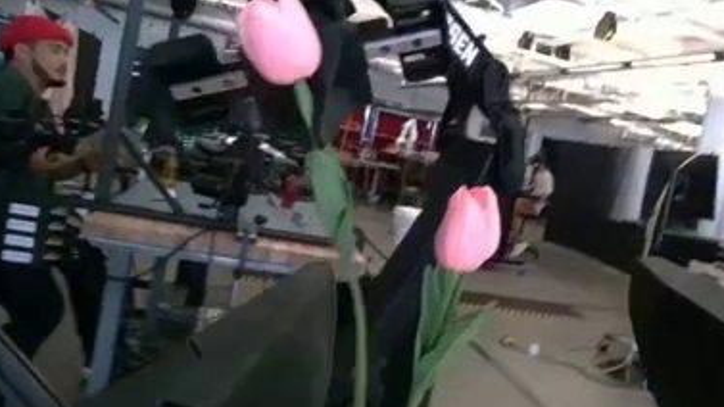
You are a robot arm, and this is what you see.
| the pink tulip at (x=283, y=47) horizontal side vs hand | left |
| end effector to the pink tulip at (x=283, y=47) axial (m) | 0.242 |
